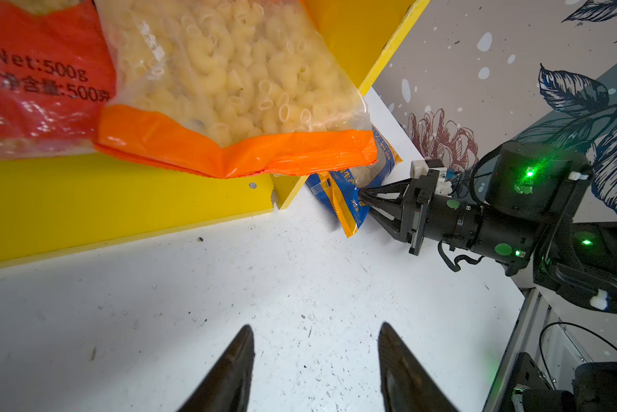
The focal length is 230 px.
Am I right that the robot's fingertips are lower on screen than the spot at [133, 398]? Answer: No.
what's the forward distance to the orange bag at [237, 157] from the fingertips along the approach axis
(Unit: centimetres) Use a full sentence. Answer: Depth-wise, along the approach, the orange bag at [237, 157] lies in front of the fingers by 4.8 centimetres.
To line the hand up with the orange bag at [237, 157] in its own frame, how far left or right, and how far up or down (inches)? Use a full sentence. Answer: In the gripper's own frame, pointing the fingers straight at the orange bag at [237, 157] calls for a shift of 1.4 inches to the left and 2.2 inches up.
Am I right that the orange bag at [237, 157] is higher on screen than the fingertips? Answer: Yes.
